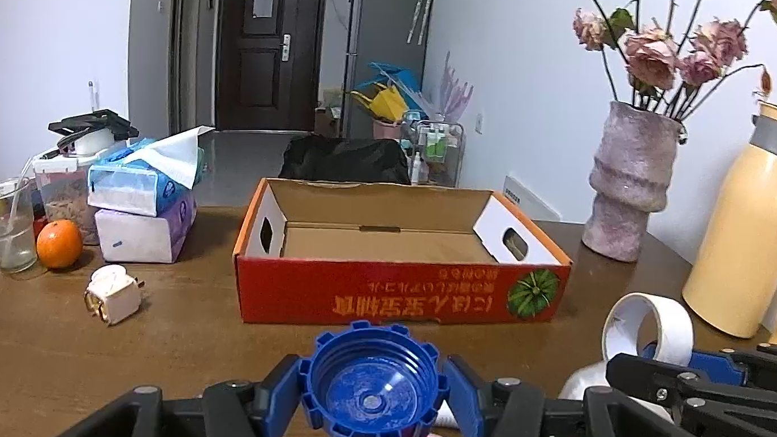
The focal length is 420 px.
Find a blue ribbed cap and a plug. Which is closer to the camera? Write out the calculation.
Blue ribbed cap: pixel (372, 387), depth ≈ 15.2 cm
Plug: pixel (112, 294), depth ≈ 34.6 cm
Comparison: 15.2 < 34.6
Closer to the camera: blue ribbed cap
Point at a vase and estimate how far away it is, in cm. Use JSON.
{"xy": [632, 195], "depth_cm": 54.0}
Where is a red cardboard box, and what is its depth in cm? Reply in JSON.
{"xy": [378, 302], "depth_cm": 39.0}
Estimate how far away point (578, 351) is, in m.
0.39
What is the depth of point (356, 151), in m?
1.61
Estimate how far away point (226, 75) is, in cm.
420.1
